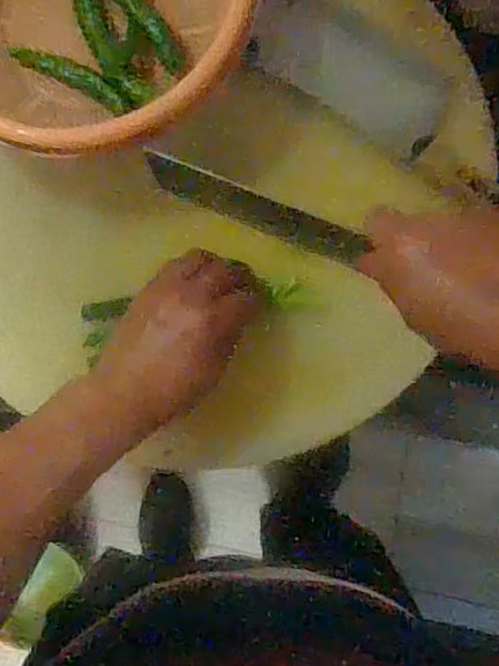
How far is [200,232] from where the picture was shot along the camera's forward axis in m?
0.536

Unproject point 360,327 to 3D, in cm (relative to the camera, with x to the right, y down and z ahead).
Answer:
(8.4, -0.5, 50.8)

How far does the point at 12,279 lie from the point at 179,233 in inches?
5.86

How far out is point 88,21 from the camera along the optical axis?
0.525m

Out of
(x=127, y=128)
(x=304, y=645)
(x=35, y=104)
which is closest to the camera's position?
(x=304, y=645)

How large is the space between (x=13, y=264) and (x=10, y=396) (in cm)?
11.2

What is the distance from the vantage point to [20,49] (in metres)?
0.512

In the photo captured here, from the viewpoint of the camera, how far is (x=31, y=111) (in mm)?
526

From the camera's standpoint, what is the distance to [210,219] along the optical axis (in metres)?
0.529

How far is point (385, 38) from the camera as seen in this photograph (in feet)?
1.793

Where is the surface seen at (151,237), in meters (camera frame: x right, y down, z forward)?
(-0.082, -0.081, 0.547)

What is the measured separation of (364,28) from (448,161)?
0.139 meters

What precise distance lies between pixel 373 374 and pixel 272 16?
31.2cm

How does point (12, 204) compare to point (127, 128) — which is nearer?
point (127, 128)

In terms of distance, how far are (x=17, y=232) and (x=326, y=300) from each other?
26.3 cm

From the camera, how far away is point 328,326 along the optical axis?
20.22 inches

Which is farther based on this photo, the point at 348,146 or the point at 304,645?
the point at 348,146

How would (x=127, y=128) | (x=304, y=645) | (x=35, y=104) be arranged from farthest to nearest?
(x=35, y=104) → (x=127, y=128) → (x=304, y=645)

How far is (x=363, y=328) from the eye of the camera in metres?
0.508

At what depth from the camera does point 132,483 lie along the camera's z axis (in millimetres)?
419

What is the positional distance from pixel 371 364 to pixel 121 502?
0.213 metres

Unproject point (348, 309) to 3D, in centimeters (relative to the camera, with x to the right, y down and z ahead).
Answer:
(7.4, -1.8, 50.9)
